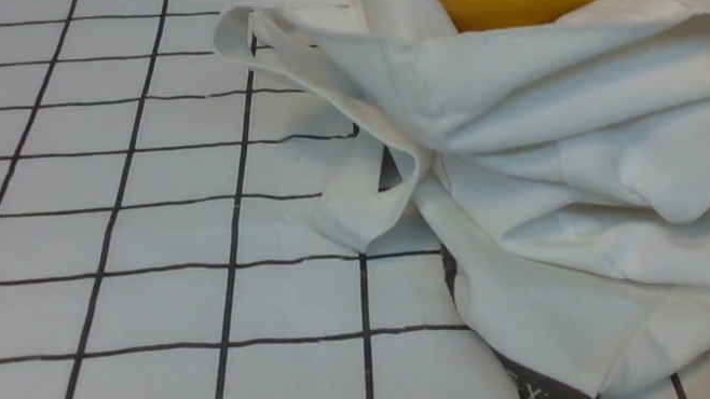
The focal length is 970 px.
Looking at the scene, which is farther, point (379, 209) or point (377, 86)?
point (379, 209)

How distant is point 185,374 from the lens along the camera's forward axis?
0.309 m

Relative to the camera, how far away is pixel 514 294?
0.979 ft

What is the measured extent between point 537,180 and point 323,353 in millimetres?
90

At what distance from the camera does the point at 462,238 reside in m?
0.325

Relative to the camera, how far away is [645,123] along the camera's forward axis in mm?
300

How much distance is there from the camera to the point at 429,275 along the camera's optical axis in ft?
1.111

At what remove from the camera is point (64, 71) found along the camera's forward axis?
0.462 metres

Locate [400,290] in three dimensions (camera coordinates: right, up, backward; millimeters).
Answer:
(16, -31, -334)

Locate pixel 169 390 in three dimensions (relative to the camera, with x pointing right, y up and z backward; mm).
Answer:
(-58, -60, -304)

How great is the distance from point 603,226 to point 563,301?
0.035 metres

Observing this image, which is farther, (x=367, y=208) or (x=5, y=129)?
(x=5, y=129)

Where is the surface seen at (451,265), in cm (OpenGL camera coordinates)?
(3.3, -2.3, -33.3)

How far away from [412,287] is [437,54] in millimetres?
85

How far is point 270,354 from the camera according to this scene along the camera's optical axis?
0.314 metres

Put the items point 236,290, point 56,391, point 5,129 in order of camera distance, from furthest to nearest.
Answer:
point 5,129 > point 236,290 > point 56,391

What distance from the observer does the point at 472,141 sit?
29.9 centimetres

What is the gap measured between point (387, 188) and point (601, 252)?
3.70 inches

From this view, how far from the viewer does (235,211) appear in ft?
1.227

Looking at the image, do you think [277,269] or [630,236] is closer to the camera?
[630,236]

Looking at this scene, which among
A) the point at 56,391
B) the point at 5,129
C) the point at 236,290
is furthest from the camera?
the point at 5,129

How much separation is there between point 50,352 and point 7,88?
175 mm

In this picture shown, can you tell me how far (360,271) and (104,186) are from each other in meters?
0.116
